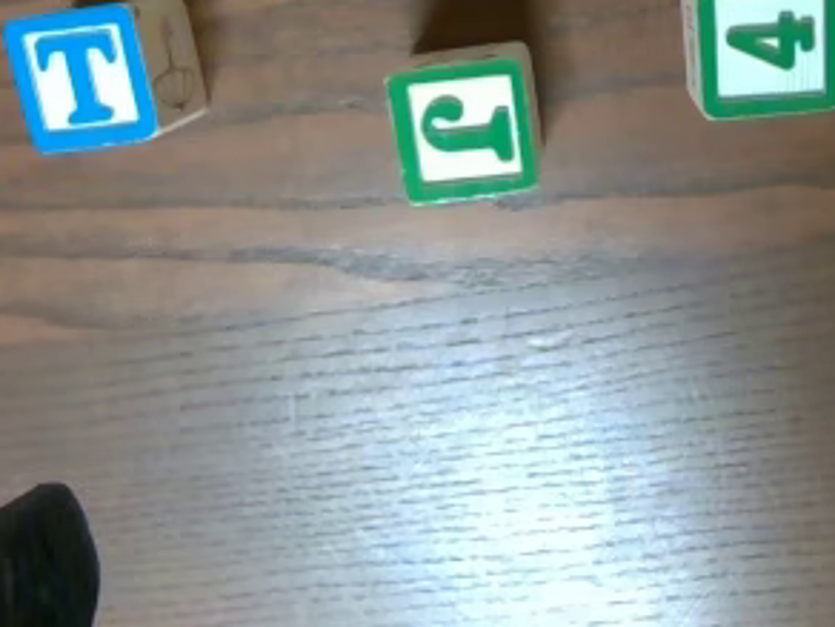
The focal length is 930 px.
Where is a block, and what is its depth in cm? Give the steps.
Pixel: (104, 58)
Endpoints: (17, 91), (197, 61)
Apparent span = √((197 − 17)² + (91 − 61)²) = 182 px
True span ≈ 4.0 cm
Distance from the camera = focal length × true span / apparent span = 930 × 4.0 / 182 = 20.4 cm
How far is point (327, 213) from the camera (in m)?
0.24
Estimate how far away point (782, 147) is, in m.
0.23
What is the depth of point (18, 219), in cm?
24.7
